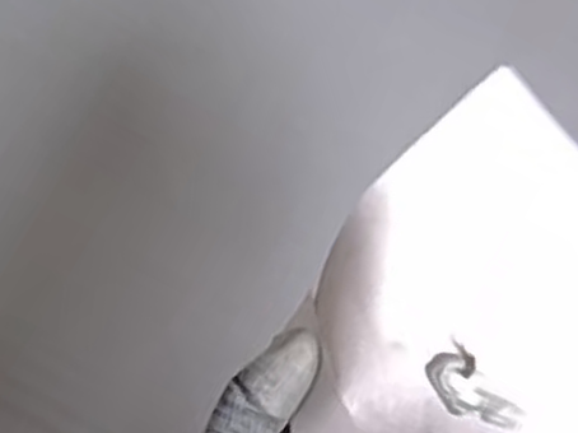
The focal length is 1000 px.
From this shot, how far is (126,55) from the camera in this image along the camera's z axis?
0.76 metres

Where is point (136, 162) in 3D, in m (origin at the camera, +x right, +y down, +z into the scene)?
(-0.099, -0.036, 0.677)

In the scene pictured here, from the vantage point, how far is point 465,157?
1.097ft

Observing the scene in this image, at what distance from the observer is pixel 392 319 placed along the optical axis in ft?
1.07

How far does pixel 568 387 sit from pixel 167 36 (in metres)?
0.51

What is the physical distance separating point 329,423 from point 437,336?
46 mm

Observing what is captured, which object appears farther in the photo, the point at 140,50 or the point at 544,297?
the point at 140,50

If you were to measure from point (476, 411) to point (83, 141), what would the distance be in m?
0.41

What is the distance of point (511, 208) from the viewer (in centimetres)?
33.4

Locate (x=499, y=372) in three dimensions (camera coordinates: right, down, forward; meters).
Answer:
(0.071, 0.053, 0.329)

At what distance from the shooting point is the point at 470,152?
335mm

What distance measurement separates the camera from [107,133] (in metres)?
0.67

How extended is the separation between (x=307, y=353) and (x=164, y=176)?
1.252 feet

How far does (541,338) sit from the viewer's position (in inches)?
13.06

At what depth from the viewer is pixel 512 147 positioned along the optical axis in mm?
335

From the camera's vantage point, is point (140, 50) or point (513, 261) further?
point (140, 50)

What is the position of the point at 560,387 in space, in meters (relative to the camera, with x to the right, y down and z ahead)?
(0.092, 0.058, 0.329)

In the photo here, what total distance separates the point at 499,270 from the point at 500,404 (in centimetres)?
4.5

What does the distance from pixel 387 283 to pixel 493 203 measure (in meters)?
0.05

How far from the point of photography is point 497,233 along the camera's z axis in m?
0.33
